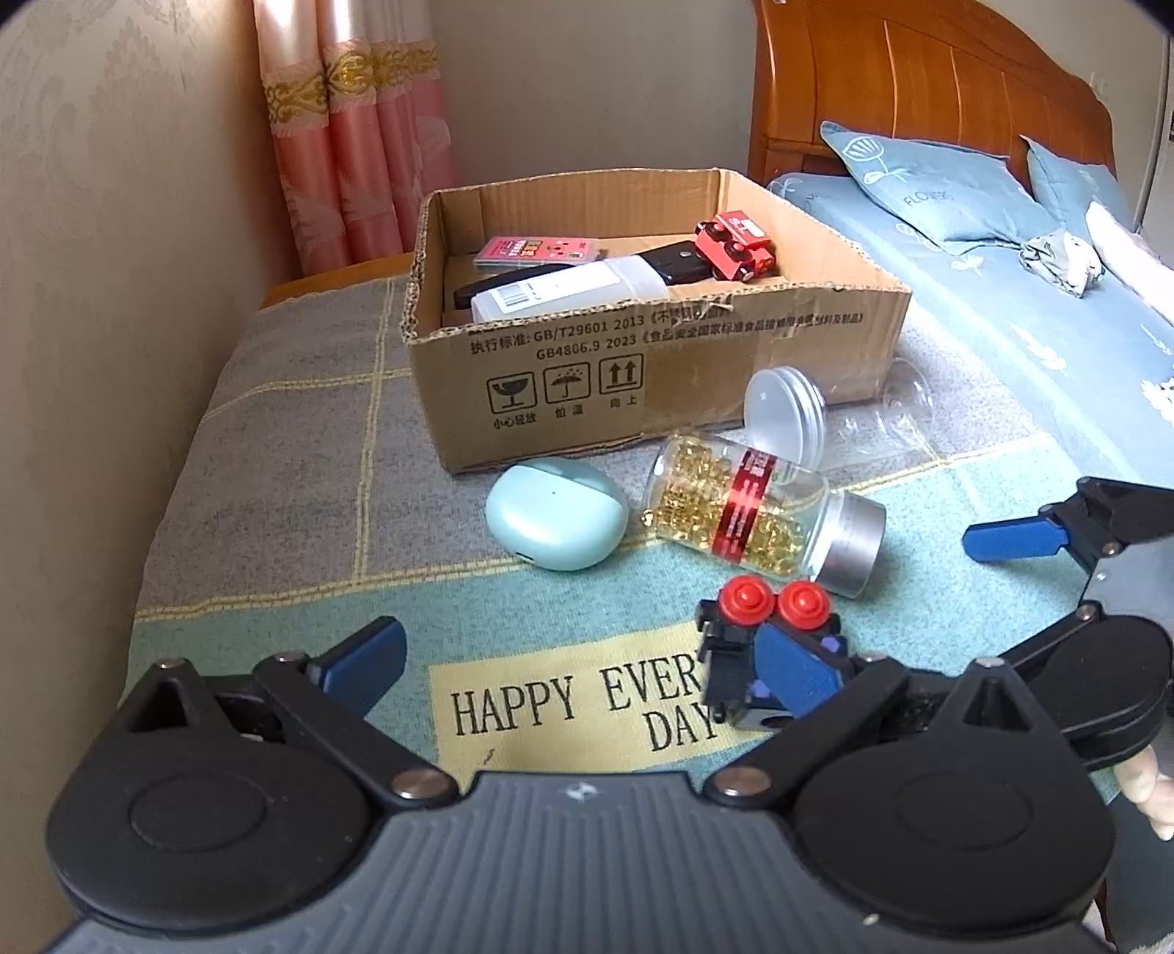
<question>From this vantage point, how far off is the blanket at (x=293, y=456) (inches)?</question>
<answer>Estimated at 10.6 in.</answer>
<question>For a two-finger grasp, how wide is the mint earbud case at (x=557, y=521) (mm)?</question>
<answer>That'd be about 58 mm.</answer>
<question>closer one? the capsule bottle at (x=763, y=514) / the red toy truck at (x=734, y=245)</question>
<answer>It looks like the capsule bottle is nearer.</answer>
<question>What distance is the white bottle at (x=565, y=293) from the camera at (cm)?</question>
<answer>22.5 cm.</answer>
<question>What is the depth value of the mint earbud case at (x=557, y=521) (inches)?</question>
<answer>8.4 in, roughly.</answer>
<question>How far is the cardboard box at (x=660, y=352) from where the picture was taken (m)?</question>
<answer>The cardboard box at (x=660, y=352) sits about 0.230 m away.</answer>
